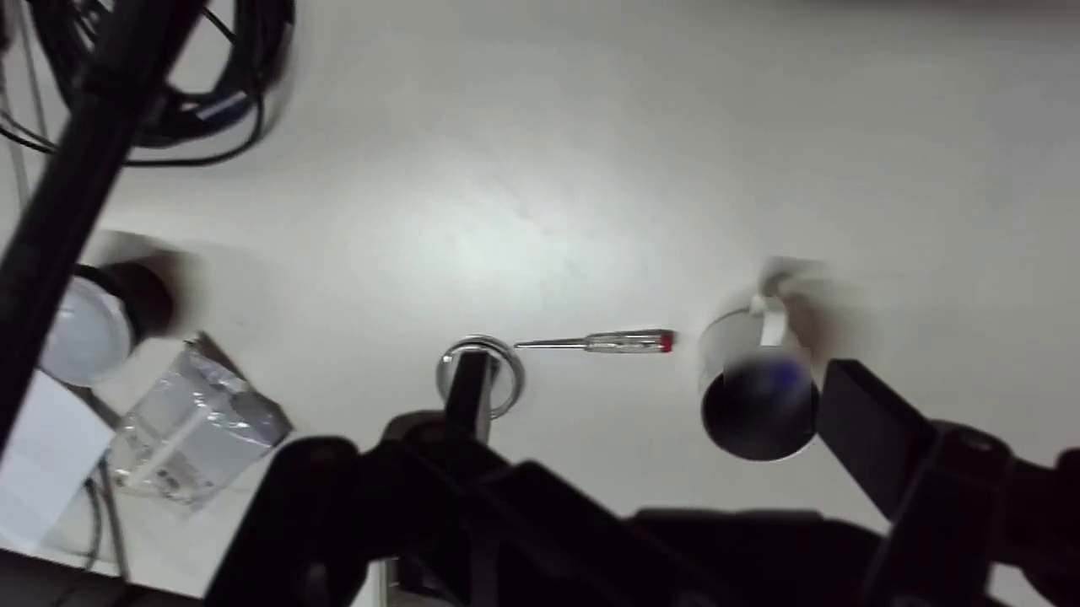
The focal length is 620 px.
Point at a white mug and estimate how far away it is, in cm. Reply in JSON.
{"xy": [755, 384], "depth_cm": 43.4}
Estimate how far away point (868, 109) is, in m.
0.448
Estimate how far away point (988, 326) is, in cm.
48.2
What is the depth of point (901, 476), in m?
0.128
